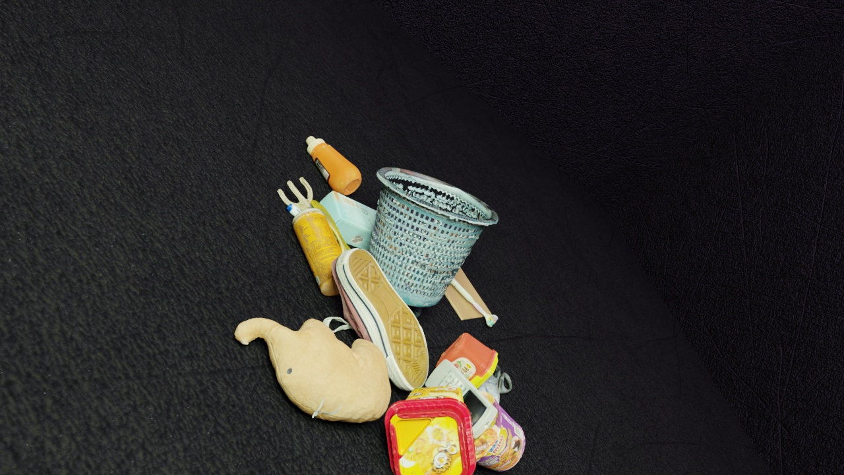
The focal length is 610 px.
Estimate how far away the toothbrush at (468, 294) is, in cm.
132.8
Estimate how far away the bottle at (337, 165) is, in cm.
124.1
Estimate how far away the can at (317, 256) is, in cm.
99.5
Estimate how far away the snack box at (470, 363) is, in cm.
107.0
